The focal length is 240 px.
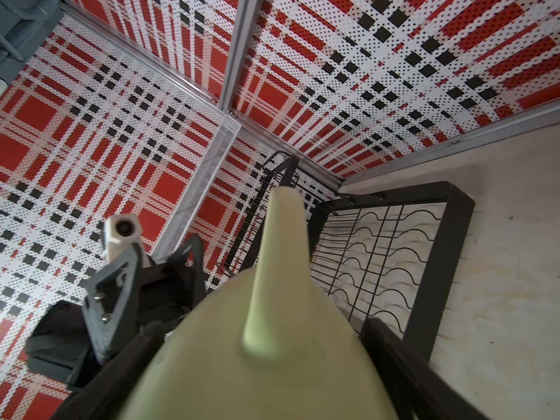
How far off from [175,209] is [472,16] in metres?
0.687

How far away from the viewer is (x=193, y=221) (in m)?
0.699

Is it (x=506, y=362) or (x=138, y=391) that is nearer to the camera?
(x=138, y=391)

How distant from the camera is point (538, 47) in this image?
348mm

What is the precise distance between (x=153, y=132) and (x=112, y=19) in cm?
29.0

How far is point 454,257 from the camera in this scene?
33.9cm

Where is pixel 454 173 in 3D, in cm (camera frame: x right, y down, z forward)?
(31.1, -6.2, 44.9)

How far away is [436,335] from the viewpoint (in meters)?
0.321

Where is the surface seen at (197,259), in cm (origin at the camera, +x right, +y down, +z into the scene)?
(-9.0, 5.0, 24.9)

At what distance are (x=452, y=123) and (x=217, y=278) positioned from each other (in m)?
0.683

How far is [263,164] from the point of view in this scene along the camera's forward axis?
2.544ft

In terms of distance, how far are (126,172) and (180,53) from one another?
1.139 feet

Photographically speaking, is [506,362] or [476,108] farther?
[476,108]

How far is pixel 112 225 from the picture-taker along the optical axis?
0.856ft

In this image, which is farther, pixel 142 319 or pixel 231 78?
pixel 231 78

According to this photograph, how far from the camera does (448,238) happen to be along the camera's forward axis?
0.337 metres

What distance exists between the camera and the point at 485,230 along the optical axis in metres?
0.351

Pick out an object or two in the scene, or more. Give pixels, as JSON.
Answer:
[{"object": "mug", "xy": [268, 370]}]
